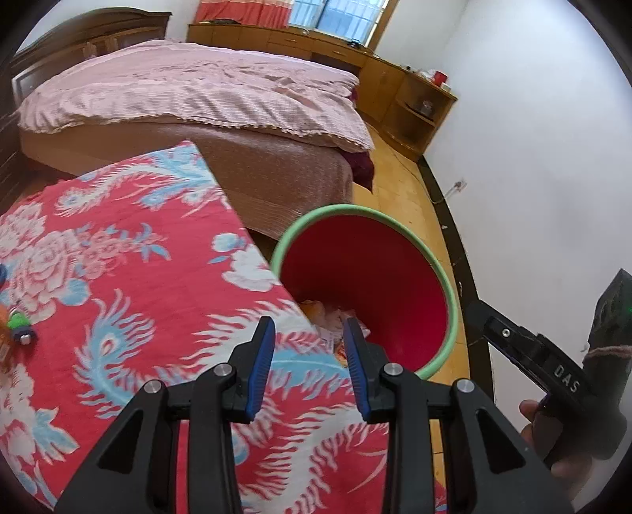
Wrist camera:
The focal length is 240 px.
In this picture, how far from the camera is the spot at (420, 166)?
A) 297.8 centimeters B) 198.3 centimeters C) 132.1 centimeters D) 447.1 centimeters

B)

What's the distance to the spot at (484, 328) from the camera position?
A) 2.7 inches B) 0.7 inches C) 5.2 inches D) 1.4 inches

C)

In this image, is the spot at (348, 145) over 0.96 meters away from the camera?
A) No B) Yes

A)

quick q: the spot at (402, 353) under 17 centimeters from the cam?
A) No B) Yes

A)

